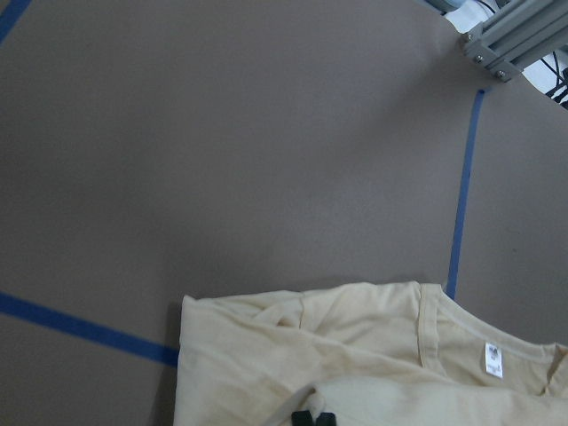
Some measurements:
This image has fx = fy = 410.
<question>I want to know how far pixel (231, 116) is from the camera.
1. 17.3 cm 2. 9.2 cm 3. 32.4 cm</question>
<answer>3</answer>
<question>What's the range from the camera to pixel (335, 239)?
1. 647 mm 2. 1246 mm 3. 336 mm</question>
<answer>3</answer>
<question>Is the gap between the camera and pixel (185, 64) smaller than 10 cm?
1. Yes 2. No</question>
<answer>2</answer>
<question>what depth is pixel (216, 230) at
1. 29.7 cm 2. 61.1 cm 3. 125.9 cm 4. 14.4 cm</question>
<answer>1</answer>
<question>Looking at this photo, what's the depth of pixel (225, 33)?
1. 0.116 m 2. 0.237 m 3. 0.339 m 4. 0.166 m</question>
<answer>3</answer>
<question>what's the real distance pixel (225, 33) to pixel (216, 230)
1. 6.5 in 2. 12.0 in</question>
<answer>1</answer>
